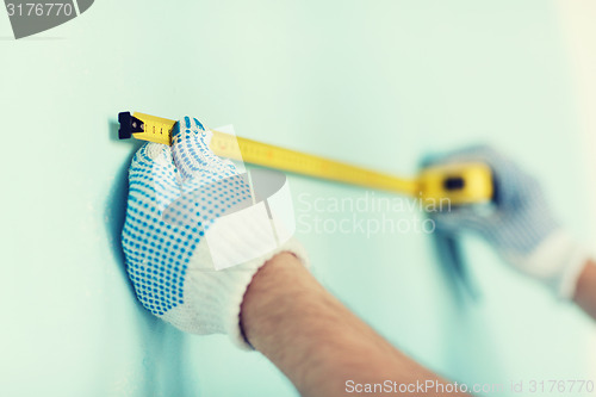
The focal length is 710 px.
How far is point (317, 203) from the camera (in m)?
0.604
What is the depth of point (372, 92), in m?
0.691
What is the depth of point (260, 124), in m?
0.558
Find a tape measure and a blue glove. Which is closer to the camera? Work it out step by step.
Tape measure: at (329, 169), depth ≈ 61.5 cm
Blue glove: at (196, 234), depth ≈ 42.0 cm
Comparison: 42.0 < 61.5
Closer: blue glove
